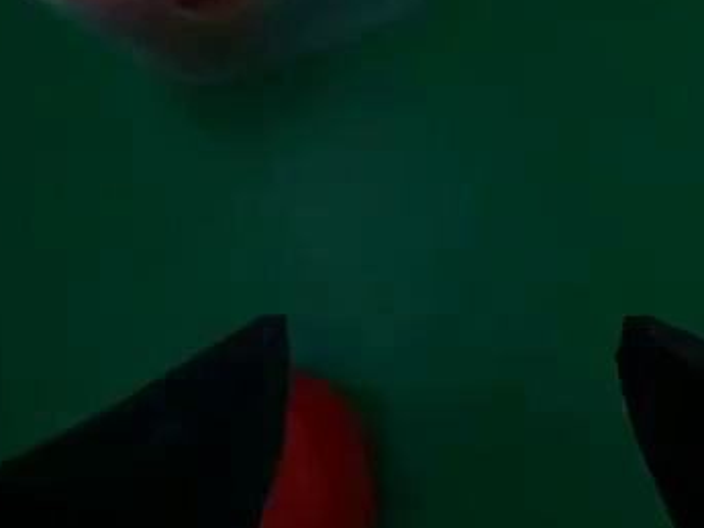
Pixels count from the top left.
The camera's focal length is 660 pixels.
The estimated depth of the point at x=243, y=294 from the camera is 24.9 cm.
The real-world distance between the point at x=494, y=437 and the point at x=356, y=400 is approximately 4.9 cm.
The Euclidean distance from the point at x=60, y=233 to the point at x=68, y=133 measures 4.2 cm.
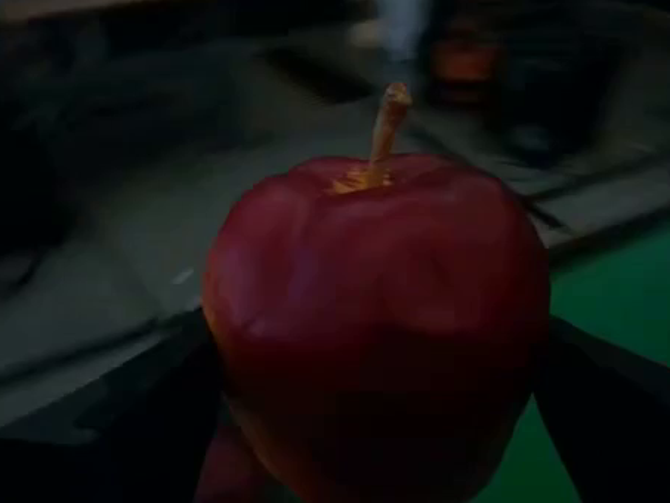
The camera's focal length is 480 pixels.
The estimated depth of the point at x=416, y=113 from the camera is 294.9 cm.
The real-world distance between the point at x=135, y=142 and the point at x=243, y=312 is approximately 309.4 cm.
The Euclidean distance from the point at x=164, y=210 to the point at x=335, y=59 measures 216.2 cm.
